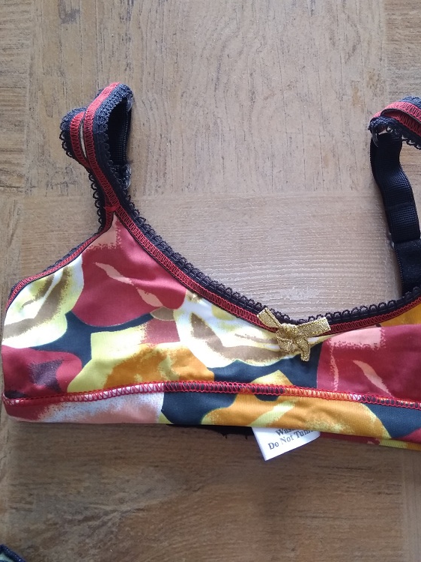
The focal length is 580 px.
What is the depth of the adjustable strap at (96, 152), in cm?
33.2
